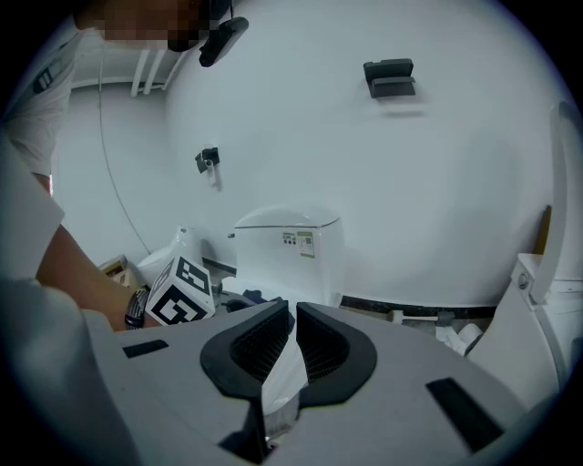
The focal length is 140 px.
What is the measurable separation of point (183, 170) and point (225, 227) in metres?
0.86

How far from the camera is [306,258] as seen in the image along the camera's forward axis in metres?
0.37

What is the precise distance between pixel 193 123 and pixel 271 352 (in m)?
1.54

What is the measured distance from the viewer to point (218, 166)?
0.85 m

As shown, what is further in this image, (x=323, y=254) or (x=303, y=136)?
(x=303, y=136)

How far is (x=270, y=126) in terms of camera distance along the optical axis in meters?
0.57

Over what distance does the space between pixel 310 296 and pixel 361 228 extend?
0.36 m

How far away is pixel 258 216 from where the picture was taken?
43.5 centimetres

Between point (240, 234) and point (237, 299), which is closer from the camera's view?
point (237, 299)

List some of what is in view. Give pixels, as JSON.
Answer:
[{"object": "thin white strip", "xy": [283, 378]}]

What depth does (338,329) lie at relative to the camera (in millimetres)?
62

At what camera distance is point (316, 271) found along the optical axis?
35.3 cm

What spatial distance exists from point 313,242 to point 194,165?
1328 mm

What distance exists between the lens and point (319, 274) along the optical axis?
348mm

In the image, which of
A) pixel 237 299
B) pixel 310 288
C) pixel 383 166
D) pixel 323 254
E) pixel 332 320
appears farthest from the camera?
pixel 383 166

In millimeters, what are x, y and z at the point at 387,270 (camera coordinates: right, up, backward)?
(436, -168, -557)

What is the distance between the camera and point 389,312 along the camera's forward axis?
0.59m

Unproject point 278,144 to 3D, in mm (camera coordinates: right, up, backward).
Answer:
(-77, 439, -590)
